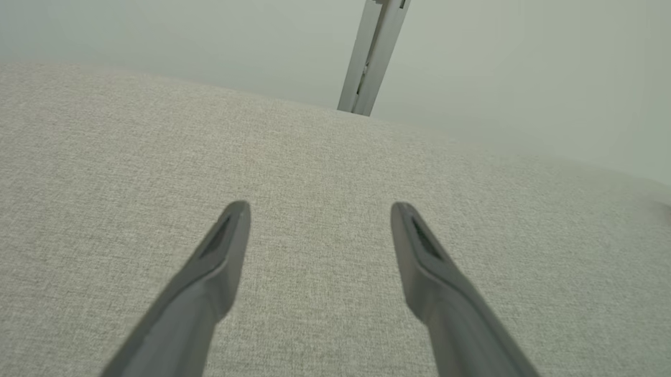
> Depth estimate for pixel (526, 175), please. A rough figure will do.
41 cm
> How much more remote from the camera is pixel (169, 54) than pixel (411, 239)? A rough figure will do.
56 cm
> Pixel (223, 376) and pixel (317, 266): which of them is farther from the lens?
Pixel (317, 266)
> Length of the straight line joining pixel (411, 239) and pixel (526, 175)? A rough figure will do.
38 cm
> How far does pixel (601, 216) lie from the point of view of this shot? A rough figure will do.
37 cm
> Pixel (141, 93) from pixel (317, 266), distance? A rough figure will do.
27 cm
